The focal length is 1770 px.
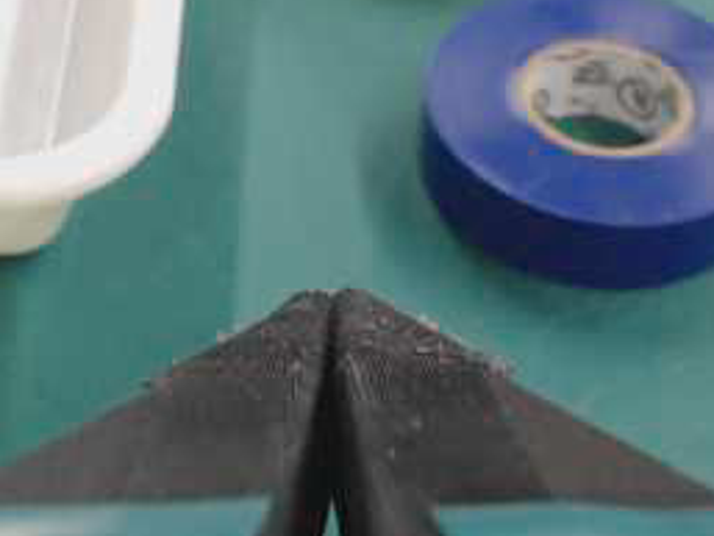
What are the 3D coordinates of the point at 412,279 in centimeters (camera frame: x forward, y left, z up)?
(32.4, -1.0, -0.2)

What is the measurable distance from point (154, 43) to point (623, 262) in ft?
0.304

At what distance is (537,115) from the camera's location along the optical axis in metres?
0.337

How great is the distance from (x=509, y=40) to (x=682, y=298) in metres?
0.063

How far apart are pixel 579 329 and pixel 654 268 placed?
0.061 feet

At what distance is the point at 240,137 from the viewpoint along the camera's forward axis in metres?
0.348

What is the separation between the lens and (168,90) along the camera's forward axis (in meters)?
0.299

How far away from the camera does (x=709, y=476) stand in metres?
0.298

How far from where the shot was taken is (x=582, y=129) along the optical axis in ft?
1.176

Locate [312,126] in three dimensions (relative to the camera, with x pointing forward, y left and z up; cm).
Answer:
(35.2, 0.9, 2.8)

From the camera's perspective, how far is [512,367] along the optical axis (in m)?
0.311

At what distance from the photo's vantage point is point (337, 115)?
0.356 m

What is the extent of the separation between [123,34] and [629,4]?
107 mm

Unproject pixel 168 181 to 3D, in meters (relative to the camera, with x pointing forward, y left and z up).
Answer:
(0.338, 0.036, 0.017)

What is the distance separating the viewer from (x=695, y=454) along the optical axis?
301 mm

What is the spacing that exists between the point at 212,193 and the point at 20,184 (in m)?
0.059

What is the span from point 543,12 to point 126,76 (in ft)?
0.320

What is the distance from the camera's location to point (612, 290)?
1.070 ft
